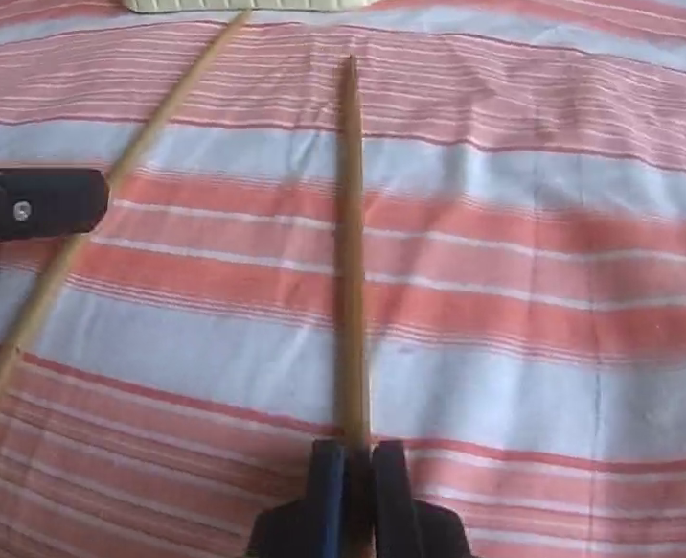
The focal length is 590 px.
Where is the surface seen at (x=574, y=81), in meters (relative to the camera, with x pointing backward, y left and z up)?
(-0.218, -0.094, 0.081)

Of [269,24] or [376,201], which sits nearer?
[376,201]

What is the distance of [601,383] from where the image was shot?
133 mm

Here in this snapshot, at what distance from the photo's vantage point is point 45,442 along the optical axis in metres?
0.13

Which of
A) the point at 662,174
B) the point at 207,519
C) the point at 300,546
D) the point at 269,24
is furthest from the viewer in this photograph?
the point at 269,24

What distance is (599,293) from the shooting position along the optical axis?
15.0cm

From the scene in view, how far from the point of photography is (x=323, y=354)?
0.14 m

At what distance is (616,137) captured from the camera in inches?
7.56

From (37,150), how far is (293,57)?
0.12 meters

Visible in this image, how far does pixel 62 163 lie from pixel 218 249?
3.48 inches

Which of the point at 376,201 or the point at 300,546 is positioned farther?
the point at 376,201

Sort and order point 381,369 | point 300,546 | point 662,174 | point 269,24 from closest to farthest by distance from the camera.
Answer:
point 300,546, point 381,369, point 662,174, point 269,24

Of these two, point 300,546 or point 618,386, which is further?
point 618,386

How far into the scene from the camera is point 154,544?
11.5 cm

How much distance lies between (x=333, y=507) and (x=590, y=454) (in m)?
0.07

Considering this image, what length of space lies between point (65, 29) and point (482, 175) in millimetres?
262

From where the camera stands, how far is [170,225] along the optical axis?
0.18 metres

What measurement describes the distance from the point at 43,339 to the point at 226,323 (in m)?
0.06

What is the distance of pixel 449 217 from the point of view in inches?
6.79

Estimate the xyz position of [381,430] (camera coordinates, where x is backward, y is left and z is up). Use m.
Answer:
(-0.131, -0.009, -0.034)

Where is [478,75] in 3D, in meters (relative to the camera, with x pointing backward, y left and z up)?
(-0.223, -0.054, 0.082)

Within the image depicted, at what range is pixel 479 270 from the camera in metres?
0.16

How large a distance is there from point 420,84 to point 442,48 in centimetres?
3.1
